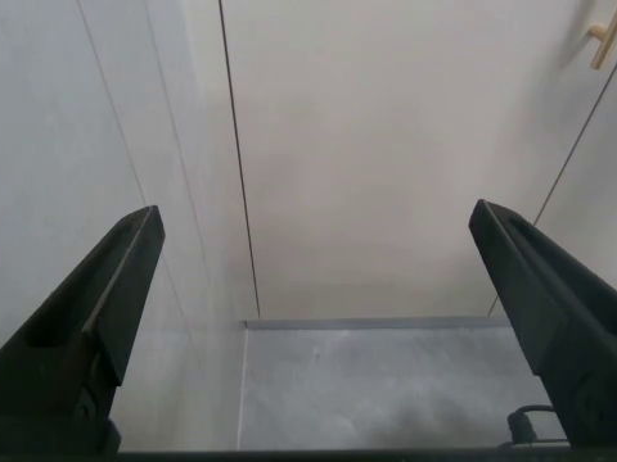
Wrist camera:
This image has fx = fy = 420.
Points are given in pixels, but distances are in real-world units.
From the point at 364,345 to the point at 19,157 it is 73.1 cm.
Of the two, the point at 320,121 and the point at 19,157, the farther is the point at 320,121.
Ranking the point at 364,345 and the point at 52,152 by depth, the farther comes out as the point at 364,345.
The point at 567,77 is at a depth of 44.5 cm.
